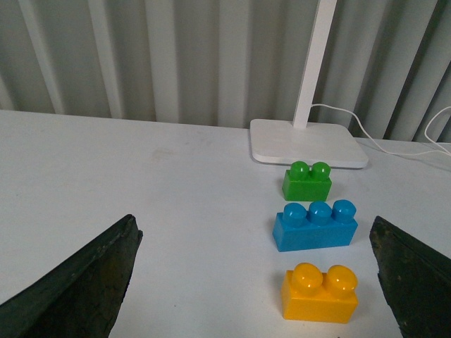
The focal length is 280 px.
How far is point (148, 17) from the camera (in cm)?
55.8
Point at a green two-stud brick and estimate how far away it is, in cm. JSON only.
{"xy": [308, 181], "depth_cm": 40.5}
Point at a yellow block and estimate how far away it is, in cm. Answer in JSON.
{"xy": [320, 293], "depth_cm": 25.4}
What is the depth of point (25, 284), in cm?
29.3
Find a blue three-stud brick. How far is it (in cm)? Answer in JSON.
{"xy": [315, 224], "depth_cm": 33.0}
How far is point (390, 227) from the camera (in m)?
0.090
